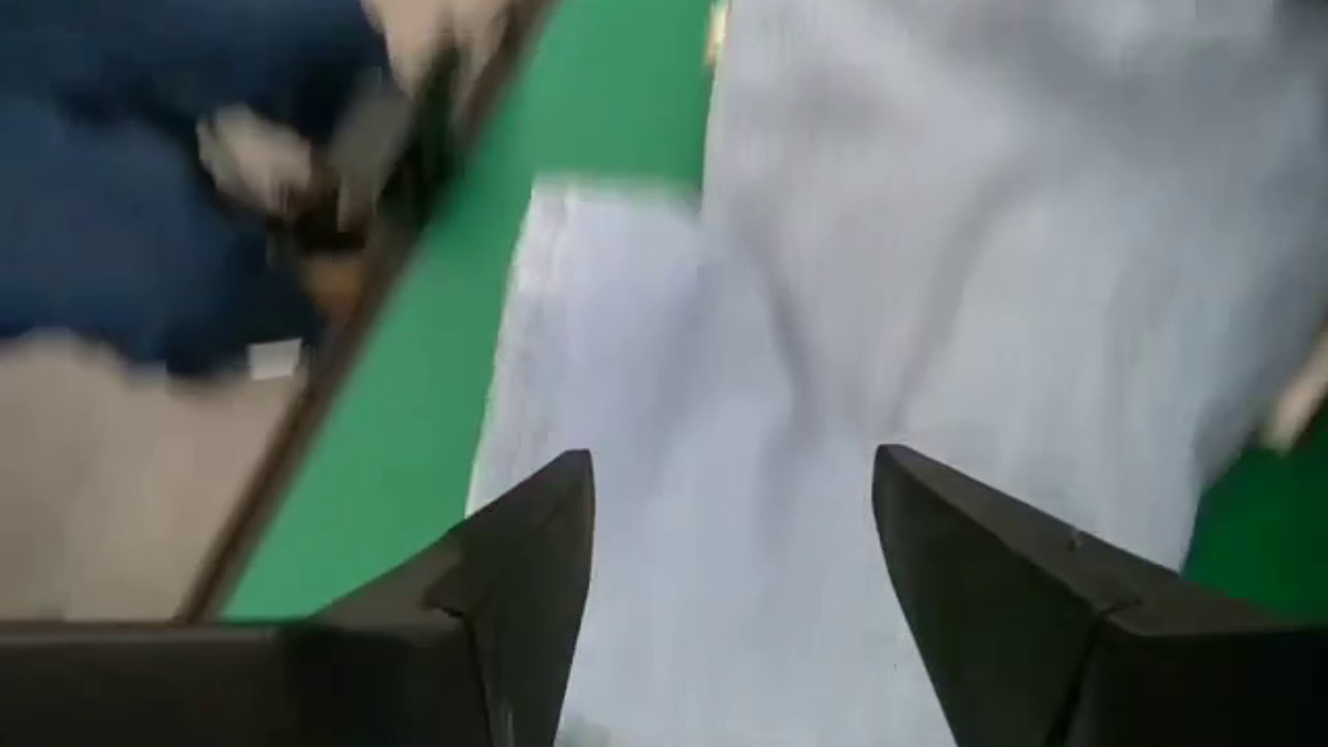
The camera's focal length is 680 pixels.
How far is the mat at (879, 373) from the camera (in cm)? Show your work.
Real size ≈ 31.8 cm
Edge pixels: (494, 373), (1295, 373)
Size in the image = 1295 − 494 = 801 px
Depth = focal length × real size / size in the image = 680 × 31.8 / 801 = 27.0 cm
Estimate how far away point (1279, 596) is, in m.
0.270
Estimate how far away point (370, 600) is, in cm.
6.0
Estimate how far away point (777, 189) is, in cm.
29.2
